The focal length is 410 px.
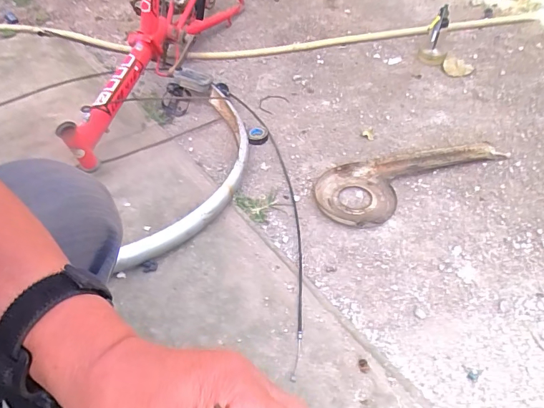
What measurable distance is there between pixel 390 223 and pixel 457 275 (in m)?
0.151

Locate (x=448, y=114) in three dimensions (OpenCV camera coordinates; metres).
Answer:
(0.417, -0.212, 0.964)

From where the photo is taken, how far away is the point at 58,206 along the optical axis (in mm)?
355

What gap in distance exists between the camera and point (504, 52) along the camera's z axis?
3.468 feet

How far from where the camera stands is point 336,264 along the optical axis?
74.6 cm

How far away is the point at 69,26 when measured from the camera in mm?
1530

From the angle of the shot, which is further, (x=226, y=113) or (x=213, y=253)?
(x=226, y=113)

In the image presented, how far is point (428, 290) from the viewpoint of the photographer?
0.692 metres

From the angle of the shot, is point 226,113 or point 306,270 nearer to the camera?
point 306,270

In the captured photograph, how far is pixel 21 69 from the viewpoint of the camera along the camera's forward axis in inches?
49.80

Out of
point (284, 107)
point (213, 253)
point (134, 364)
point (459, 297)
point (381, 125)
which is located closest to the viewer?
point (134, 364)

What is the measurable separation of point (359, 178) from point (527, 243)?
1.082ft

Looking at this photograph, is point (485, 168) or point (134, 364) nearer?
point (134, 364)

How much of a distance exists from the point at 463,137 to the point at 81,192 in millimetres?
817

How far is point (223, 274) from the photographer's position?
742 millimetres

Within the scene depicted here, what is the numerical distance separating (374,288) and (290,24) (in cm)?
97.8

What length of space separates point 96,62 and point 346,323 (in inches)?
44.76

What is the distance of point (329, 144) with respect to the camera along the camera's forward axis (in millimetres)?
947

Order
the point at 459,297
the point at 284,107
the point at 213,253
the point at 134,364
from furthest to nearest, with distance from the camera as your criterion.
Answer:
the point at 284,107 → the point at 213,253 → the point at 459,297 → the point at 134,364

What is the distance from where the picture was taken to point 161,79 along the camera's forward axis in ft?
3.860

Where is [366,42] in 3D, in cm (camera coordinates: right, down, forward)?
(27.0, -46.3, 117.0)

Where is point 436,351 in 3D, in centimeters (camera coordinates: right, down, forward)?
(25.3, 22.7, 62.7)

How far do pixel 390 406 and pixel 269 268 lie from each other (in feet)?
0.965
